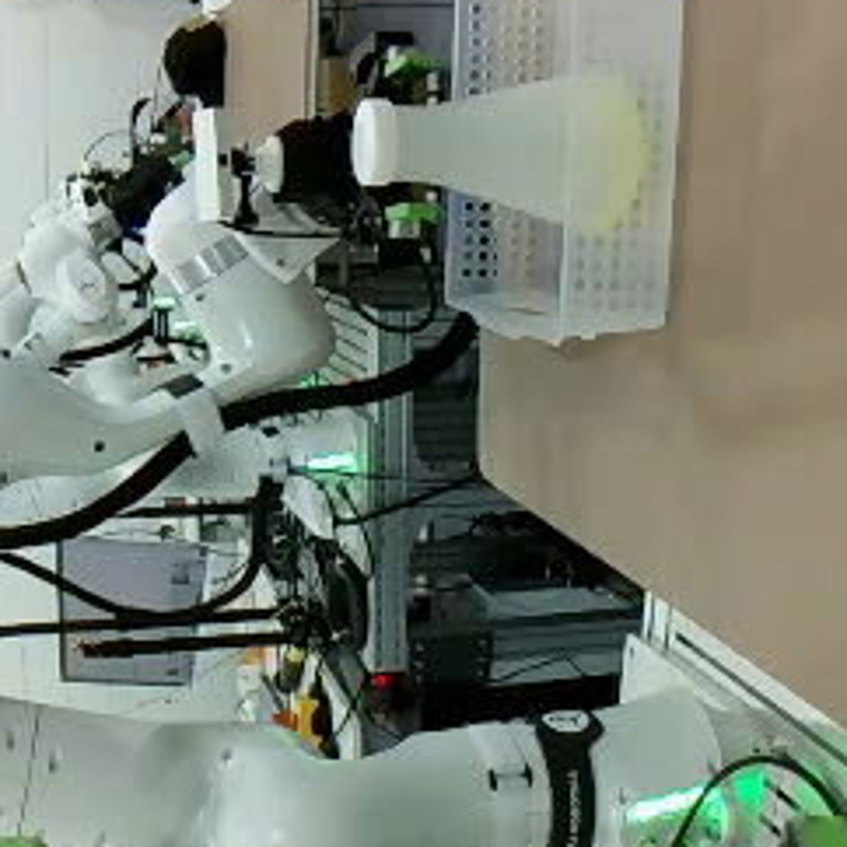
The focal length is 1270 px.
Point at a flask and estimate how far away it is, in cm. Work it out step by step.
Position in the image: (561, 141)
Opposite edges: (359, 115), (649, 163)
Size in pixels = √((649 − 359)² + (163 − 115)²) = 294 px
Physical size ≈ 17.7 cm
Depth = focal length × physical size ÷ size in pixels = 1270 × 17.7 ÷ 294 = 76.5 cm
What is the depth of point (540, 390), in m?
0.94
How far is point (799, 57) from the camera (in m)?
0.59
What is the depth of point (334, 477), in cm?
209.5
